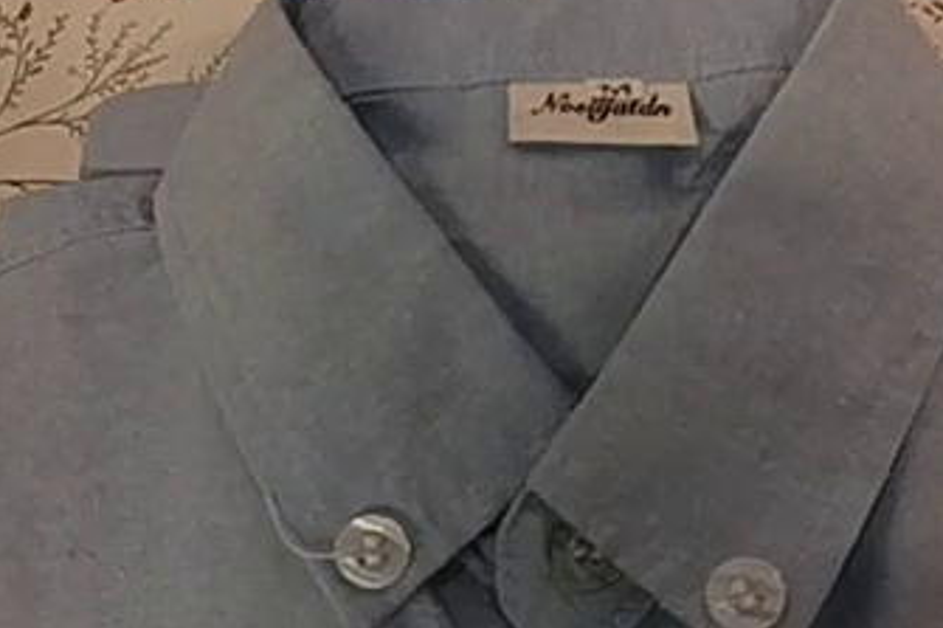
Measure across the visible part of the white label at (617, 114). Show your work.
Physical size ≈ 3.3 cm
Edge pixels: (508, 114), (693, 114)
Size in pixels = 693 − 508 = 185 px
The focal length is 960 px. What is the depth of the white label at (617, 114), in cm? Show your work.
Depth = focal length × physical size ÷ size in pixels = 960 × 3.3 ÷ 185 = 17.1 cm
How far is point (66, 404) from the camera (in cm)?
17.6
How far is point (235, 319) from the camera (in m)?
0.159
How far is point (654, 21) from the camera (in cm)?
17.3
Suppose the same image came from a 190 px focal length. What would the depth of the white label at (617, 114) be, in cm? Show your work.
Depth = focal length × physical size ÷ size in pixels = 190 × 3.3 ÷ 185 = 3.4 cm
